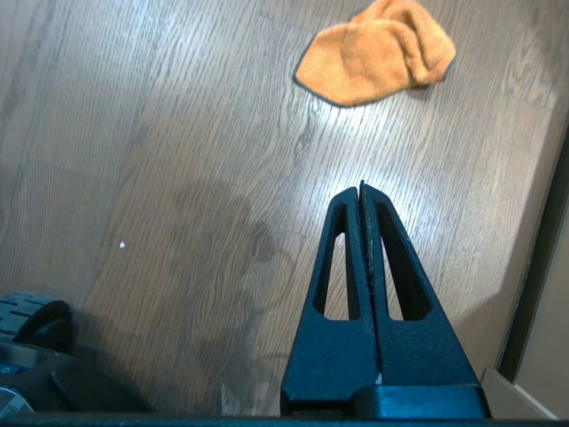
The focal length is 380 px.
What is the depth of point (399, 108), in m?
0.58
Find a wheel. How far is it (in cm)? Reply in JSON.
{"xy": [28, 319], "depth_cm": 43.9}
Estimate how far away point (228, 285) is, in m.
0.56
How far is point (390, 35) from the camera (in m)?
0.55
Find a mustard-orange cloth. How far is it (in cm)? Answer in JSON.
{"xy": [383, 54], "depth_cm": 54.9}
